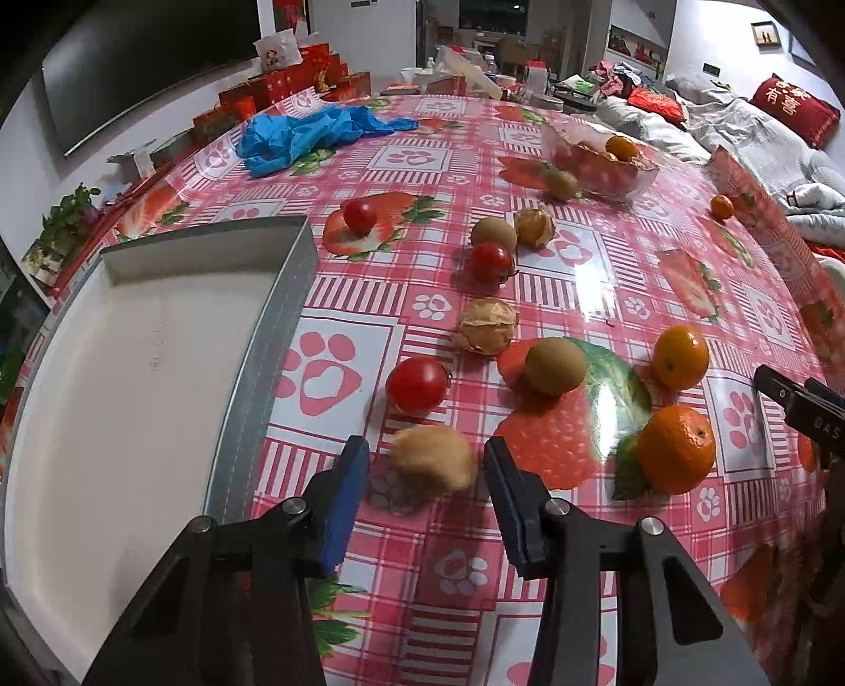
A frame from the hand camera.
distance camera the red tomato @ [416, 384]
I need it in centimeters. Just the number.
12.4
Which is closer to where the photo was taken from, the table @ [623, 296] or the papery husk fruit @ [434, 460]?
papery husk fruit
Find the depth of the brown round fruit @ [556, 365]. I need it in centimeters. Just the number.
12.6
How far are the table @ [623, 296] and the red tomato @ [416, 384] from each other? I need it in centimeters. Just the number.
15.1
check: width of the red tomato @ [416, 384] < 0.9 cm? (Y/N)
N.
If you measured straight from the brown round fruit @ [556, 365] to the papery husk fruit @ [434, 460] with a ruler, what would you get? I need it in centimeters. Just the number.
6.3
